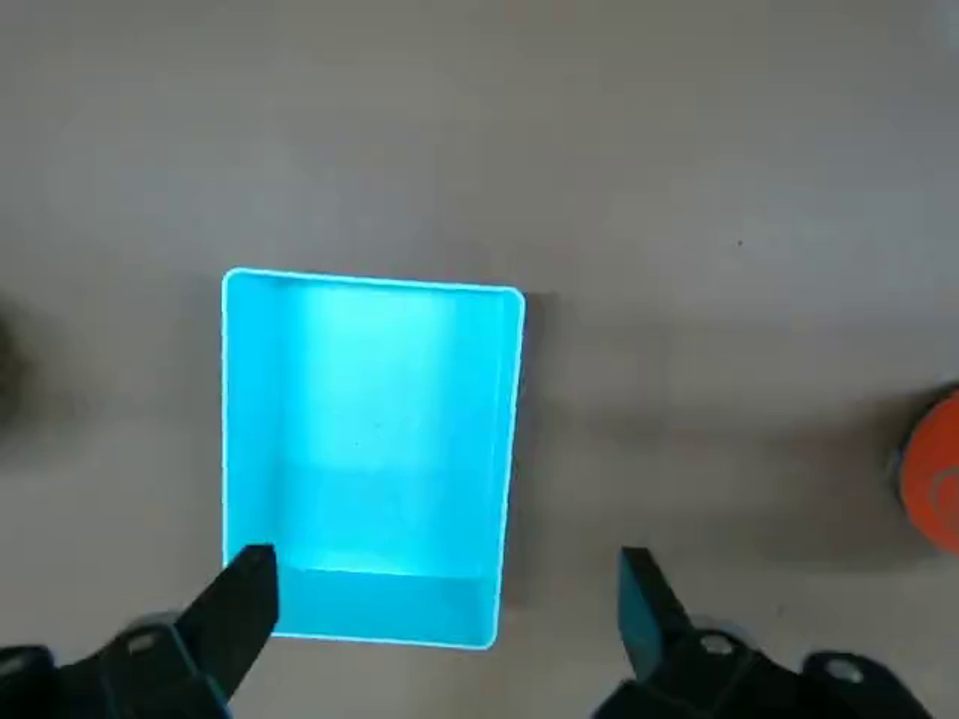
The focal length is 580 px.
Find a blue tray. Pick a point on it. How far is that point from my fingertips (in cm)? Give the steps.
Where the fingertips would meet: pixel (451, 556), depth ≈ 15.6 cm
Blue tray: pixel (370, 388), depth ≈ 57.8 cm
Ahead = object depth − fingertip depth = 57.8 − 15.6 = 42.2 cm
Right of the fingertips ≈ -10.2 cm
Down from the fingertips ≈ -3.0 cm
Straight-line distance = √(ahead² + right² + down²) = √(42.2² + (-10.2)² + (-3.0)²) = 43.5 cm
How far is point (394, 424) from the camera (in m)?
0.584
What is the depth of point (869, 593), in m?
0.619
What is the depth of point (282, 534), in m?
0.598
